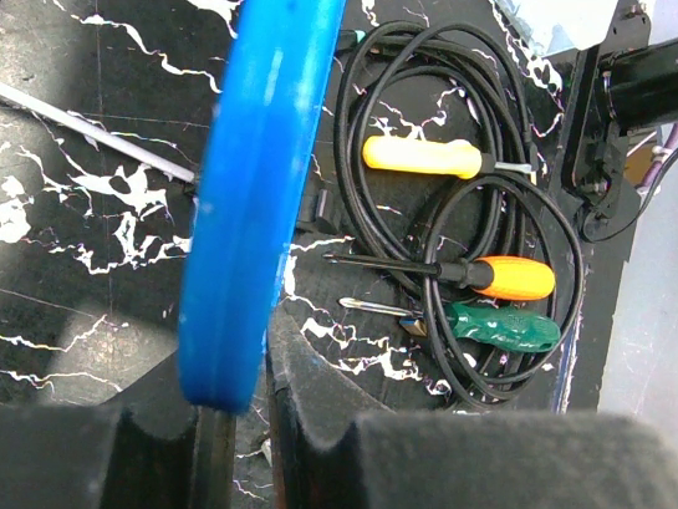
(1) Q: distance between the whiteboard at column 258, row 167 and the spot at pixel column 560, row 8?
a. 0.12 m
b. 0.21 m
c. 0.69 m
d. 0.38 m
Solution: d. 0.38 m
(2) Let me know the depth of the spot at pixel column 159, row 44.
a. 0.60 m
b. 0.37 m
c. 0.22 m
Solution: c. 0.22 m
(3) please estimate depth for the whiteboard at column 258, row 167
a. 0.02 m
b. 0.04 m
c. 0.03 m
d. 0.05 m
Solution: d. 0.05 m
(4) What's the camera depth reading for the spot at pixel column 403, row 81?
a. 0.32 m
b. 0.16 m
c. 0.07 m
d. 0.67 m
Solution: a. 0.32 m
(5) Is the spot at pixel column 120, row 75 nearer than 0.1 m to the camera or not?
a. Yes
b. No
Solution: b. No
